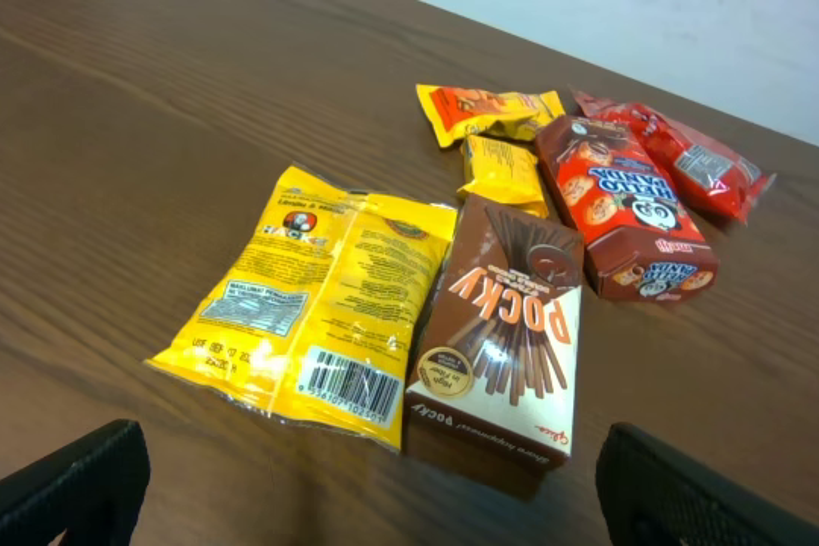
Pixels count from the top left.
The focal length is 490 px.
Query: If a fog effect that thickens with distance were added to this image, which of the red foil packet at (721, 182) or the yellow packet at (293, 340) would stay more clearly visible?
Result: the yellow packet
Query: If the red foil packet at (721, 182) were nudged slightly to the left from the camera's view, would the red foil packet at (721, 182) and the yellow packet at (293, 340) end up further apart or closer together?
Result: closer together
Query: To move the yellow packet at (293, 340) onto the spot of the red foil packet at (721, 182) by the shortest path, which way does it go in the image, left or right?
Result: right
